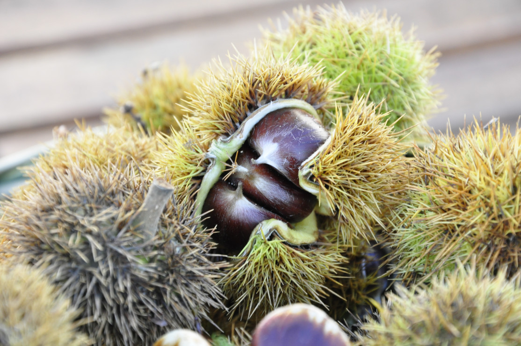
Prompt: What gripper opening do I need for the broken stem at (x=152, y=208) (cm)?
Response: 0.6

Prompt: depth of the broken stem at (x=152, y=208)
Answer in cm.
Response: 16.5

